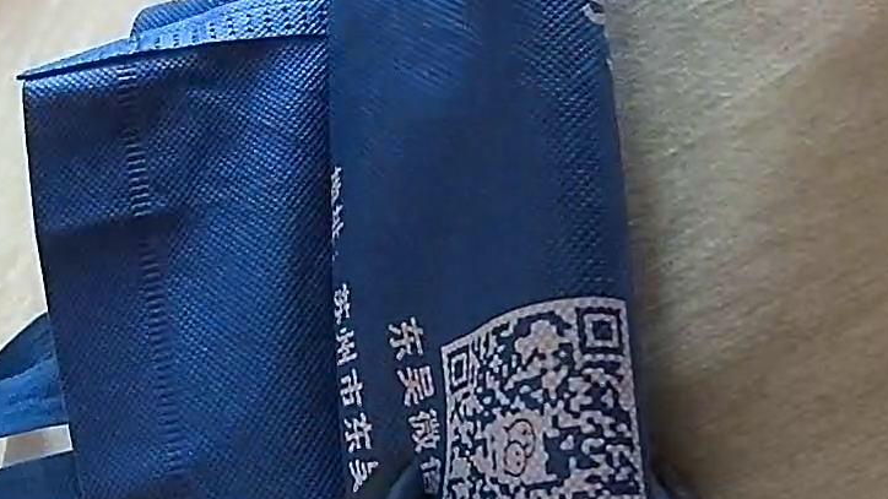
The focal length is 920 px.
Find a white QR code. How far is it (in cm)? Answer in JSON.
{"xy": [543, 497], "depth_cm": 13.4}
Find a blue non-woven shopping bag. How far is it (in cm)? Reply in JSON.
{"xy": [237, 358], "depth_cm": 17.5}
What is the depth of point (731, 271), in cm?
16.7
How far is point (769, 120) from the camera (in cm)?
17.2
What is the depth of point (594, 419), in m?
0.135
